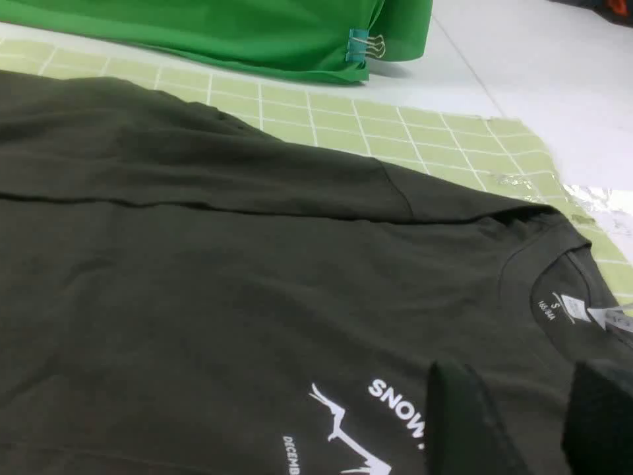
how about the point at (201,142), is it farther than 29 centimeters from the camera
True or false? True
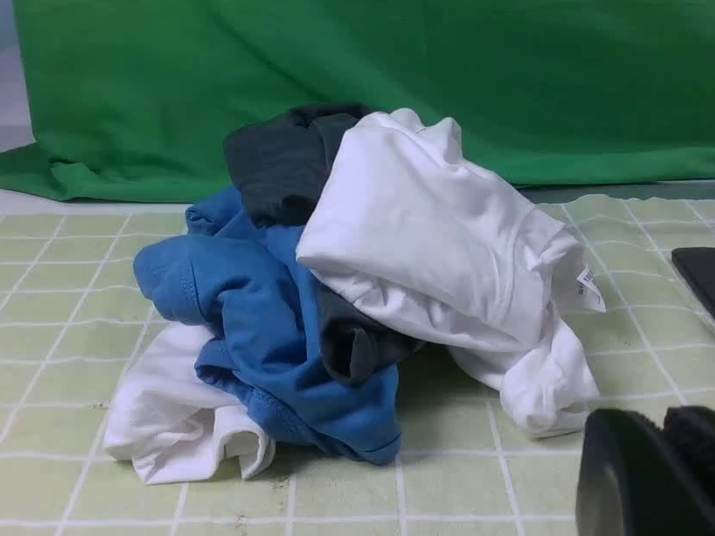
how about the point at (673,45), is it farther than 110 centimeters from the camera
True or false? False
